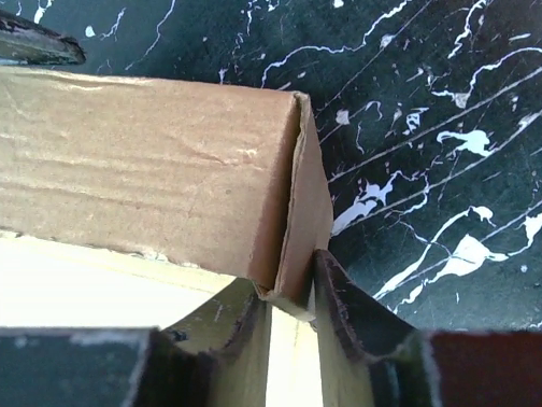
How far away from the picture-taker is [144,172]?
10.2 centimetres

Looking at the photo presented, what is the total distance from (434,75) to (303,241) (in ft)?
0.336

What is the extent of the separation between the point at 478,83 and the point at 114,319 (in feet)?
0.652

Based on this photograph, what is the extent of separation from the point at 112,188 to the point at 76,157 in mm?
13

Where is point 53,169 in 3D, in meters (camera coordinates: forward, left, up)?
(0.105, 0.053, 0.008)

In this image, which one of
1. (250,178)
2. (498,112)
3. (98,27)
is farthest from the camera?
(98,27)

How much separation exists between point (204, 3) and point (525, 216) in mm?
170

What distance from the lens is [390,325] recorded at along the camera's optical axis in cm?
7.9

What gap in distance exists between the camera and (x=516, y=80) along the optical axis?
0.161 metres

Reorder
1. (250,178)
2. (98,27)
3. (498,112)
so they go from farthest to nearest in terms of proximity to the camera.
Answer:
(98,27)
(498,112)
(250,178)

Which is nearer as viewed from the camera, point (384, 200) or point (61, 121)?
point (61, 121)

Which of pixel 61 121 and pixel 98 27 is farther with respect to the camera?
pixel 98 27

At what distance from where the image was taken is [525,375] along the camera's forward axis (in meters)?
0.031

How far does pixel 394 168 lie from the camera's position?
0.588ft

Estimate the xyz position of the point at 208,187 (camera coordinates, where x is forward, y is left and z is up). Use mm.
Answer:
(98, 14, 4)

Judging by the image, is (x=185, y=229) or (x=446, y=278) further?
(x=446, y=278)

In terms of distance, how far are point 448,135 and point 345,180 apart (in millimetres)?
47

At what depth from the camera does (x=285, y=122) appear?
0.336 feet

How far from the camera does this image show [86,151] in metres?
0.106

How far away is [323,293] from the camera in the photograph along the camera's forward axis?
105 mm

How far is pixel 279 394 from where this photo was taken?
20.4cm

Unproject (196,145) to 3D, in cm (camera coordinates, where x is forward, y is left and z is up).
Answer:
(10.2, 1.8, 1.4)

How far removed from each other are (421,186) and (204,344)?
0.133 meters
